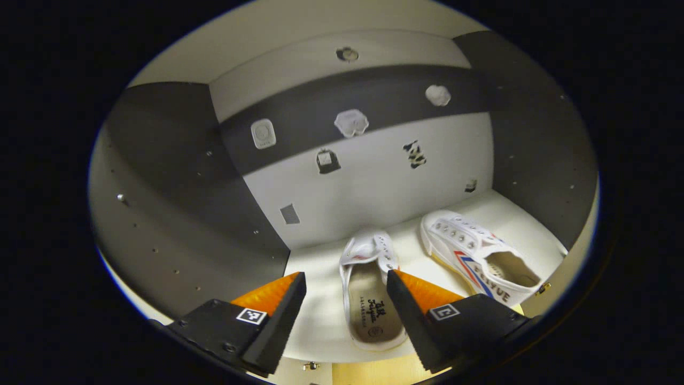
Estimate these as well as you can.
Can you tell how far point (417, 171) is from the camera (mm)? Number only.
256

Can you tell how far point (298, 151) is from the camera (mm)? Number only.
244

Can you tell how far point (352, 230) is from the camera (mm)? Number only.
309

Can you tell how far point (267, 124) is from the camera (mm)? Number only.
225

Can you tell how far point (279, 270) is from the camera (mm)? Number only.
265

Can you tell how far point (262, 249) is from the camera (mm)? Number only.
248

